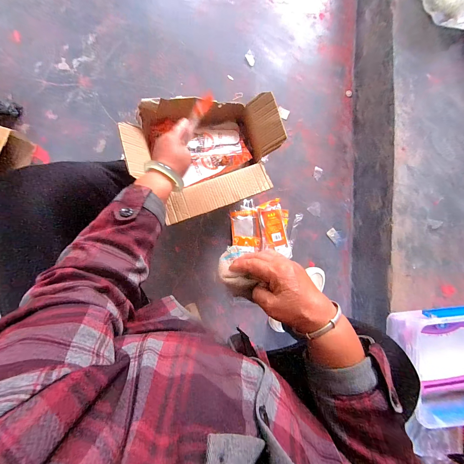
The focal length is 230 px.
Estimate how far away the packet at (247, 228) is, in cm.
75.3
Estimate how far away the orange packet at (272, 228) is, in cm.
76.3
